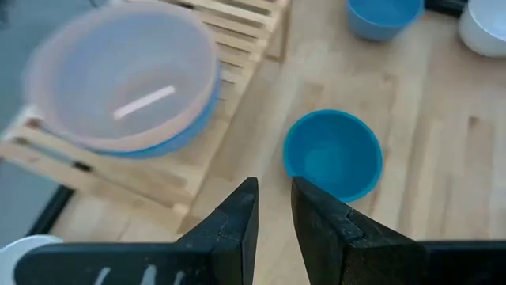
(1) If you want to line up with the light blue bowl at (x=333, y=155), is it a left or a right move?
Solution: Right.
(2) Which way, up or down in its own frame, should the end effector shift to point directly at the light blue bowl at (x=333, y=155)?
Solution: Down.
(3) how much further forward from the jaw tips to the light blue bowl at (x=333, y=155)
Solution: 33.2 centimetres.
